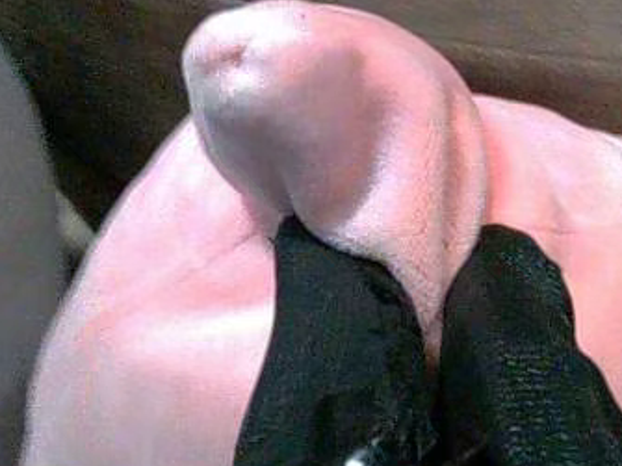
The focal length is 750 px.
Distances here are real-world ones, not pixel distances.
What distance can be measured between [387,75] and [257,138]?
0.59 inches

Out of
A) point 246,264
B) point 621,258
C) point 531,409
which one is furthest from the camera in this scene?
point 621,258

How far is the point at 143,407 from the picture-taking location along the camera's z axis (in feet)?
0.375

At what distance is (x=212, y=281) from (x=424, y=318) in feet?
0.143

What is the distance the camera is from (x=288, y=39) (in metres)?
0.075

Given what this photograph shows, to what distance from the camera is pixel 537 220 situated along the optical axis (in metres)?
0.112

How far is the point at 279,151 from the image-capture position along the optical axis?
0.252 ft

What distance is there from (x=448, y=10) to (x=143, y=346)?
0.435ft

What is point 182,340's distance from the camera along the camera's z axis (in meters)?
0.107

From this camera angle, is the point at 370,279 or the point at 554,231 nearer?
the point at 370,279

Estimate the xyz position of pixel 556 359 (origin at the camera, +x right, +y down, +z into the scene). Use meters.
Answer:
(0.022, 0.011, 0.067)

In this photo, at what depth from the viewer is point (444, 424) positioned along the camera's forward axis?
6.7cm

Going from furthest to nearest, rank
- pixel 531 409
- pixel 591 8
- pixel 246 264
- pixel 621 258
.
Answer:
pixel 591 8, pixel 621 258, pixel 246 264, pixel 531 409

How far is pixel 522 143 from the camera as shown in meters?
0.121

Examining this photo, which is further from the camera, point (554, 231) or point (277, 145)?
point (554, 231)

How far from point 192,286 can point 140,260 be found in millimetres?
26

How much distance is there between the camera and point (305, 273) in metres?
0.076

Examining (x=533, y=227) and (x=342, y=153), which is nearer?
(x=342, y=153)

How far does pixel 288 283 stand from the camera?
7.6 centimetres

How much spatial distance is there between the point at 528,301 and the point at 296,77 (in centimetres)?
3.2

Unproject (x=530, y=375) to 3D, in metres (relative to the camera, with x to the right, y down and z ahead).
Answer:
(0.019, 0.012, 0.066)

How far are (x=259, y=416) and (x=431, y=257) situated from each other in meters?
0.024

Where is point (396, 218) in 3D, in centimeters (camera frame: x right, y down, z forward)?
(0.9, -0.2, 7.6)
